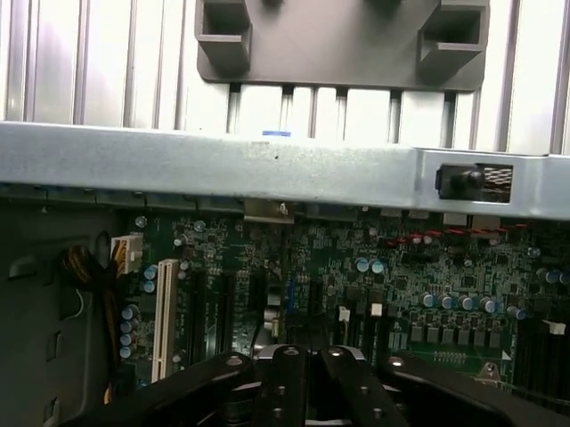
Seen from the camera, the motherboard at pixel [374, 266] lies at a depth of 9.2 in.
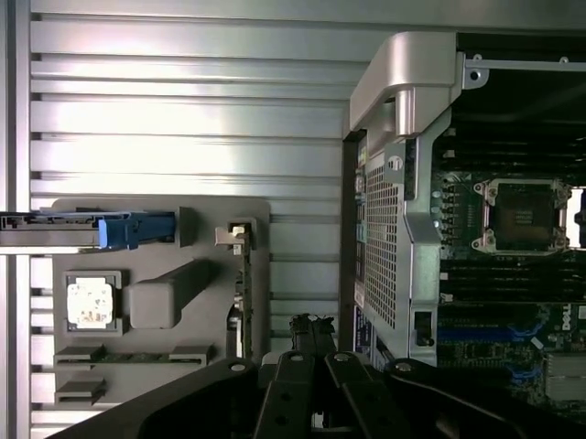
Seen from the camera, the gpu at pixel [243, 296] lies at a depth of 11.3 in.
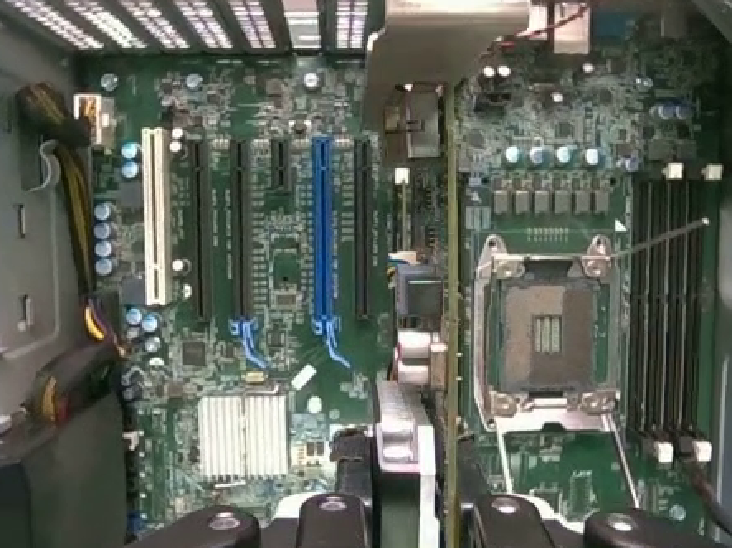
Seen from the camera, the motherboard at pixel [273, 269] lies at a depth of 13.1 in.
